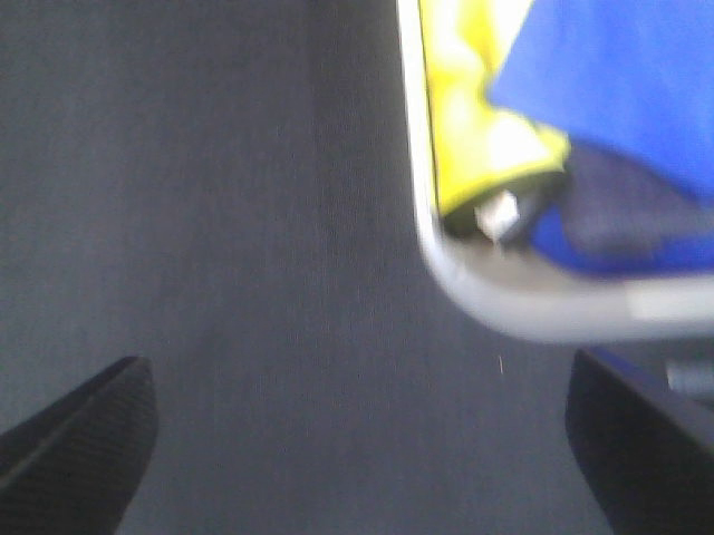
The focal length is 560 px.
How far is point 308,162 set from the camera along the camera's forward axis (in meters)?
0.438

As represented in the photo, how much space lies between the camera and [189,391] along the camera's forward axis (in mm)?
437

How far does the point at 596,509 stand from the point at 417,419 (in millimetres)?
136

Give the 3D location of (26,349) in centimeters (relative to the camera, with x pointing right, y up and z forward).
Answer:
(-26.8, -8.2, 45.6)

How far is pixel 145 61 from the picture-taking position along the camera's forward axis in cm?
46.1

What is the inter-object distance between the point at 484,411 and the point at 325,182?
209 mm

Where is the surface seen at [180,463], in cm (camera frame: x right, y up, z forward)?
(-13.6, -16.6, 43.3)

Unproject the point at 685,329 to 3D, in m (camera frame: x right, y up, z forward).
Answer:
(0.230, -0.057, 0.395)

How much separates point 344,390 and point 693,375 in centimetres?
24.6

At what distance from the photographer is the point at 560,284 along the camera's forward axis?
0.401 meters

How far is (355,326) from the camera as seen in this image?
1.393 feet

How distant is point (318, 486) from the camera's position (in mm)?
418

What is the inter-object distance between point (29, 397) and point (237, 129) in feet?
0.892

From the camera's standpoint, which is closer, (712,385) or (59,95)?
(712,385)

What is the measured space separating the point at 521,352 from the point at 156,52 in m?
0.373

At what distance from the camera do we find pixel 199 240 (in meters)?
0.445

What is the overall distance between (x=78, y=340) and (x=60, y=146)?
0.160 metres

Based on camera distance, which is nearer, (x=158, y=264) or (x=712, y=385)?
(x=712, y=385)

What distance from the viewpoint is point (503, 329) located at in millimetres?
411

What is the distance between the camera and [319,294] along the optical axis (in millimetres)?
430
